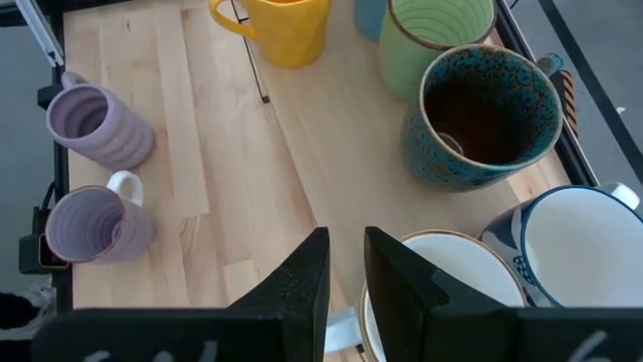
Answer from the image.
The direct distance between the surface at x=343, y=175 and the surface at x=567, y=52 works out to 183 centimetres.
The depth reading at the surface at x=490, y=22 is 26 centimetres.
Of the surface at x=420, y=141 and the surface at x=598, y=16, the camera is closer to the surface at x=420, y=141.
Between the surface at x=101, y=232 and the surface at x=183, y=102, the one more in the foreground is the surface at x=101, y=232.
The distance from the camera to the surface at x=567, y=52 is 157 centimetres.
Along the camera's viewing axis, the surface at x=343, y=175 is 33 centimetres out.
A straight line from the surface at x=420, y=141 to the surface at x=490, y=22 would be 12 centimetres long.
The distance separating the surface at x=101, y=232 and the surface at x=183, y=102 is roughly 22 centimetres.
